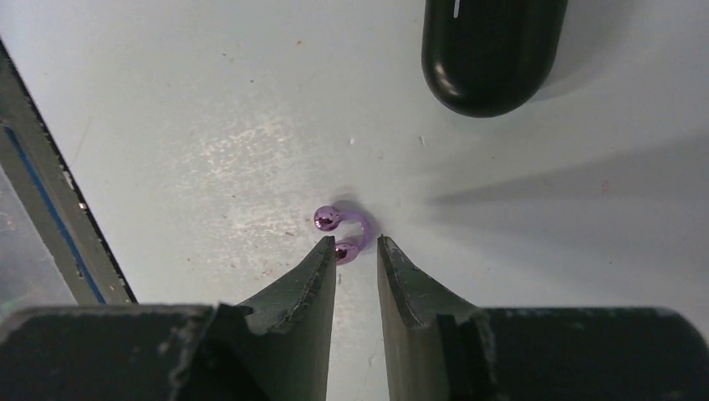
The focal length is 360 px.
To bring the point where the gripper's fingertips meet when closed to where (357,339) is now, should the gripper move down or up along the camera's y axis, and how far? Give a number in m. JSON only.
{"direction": "down", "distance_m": 0.062}

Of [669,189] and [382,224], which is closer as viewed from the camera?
[669,189]

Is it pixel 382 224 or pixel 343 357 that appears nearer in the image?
pixel 382 224

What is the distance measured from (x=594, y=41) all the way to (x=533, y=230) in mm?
66

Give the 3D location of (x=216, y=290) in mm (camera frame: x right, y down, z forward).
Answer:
(-101, 64, 257)

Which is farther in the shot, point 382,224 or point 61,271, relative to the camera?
point 61,271

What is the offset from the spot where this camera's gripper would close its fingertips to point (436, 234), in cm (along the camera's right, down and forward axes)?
(3.5, -0.3, 0.7)

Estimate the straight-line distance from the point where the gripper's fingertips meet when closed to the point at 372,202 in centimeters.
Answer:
2.5

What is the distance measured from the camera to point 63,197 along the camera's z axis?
32.0cm

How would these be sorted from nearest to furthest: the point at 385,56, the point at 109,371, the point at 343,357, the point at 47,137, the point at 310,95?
the point at 109,371 → the point at 385,56 → the point at 310,95 → the point at 343,357 → the point at 47,137

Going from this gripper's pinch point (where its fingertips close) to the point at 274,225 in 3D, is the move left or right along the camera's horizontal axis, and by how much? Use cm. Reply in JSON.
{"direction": "left", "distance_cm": 4.6}

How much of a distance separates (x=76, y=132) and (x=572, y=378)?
34.4 centimetres

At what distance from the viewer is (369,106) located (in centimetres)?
15.0

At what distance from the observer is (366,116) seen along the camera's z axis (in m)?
0.152

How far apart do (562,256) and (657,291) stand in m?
0.031

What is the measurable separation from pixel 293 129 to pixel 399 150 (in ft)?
0.182

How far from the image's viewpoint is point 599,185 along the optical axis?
0.120m

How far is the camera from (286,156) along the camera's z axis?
0.596ft

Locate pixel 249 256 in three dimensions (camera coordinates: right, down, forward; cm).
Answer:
(-6.8, 3.4, 22.5)

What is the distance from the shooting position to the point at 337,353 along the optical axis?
21.8 cm

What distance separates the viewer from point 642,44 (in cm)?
10.2

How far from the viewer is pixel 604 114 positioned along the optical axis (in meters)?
0.113

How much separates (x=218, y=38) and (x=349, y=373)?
0.201 metres

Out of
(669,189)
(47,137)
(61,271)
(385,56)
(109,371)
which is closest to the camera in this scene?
(109,371)

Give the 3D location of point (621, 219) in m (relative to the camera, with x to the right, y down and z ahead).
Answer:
(0.089, 0.006, 0.121)

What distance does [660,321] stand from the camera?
1.34 inches

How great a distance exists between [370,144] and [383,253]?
0.056 metres
